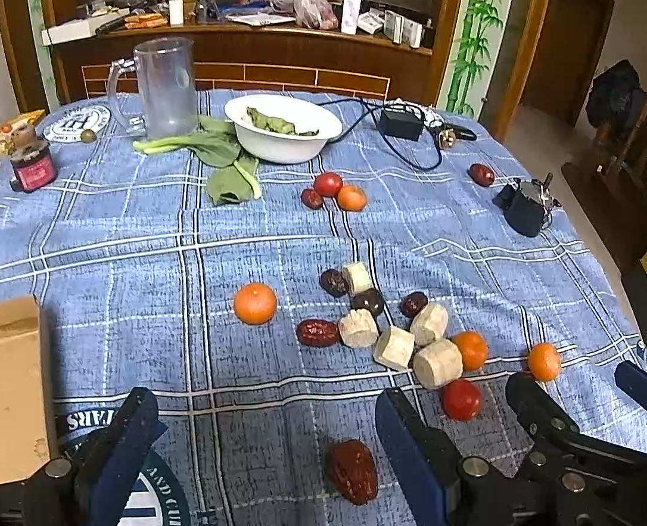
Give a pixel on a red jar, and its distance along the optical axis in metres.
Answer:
(31, 168), 0.346 metres

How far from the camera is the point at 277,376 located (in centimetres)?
25.8

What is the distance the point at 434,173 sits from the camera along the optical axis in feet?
1.677

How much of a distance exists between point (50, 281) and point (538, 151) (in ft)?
11.869

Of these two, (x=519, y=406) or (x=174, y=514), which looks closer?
(x=519, y=406)

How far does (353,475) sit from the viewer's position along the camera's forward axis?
199 mm

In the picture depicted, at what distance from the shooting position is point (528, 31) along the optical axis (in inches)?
30.07

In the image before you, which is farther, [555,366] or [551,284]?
[551,284]

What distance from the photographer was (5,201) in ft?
1.086

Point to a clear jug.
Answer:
[165,87]

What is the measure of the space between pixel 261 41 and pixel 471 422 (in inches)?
37.79

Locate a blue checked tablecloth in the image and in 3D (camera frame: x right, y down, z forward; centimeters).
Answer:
[162, 263], at (-14.4, -0.1, 30.7)

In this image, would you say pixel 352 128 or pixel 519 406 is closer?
pixel 519 406

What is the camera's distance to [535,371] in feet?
0.924

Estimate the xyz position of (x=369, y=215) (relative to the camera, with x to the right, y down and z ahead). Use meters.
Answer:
(0.051, -0.053, 0.406)

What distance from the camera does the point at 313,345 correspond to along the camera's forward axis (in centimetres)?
27.7

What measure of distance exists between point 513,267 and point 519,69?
0.821 metres

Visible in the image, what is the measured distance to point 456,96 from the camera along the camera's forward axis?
107.9cm

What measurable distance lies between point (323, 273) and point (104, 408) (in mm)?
209

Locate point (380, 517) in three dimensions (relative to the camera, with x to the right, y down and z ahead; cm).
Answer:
(4.4, 16.3, 19.5)

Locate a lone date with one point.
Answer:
(352, 471)
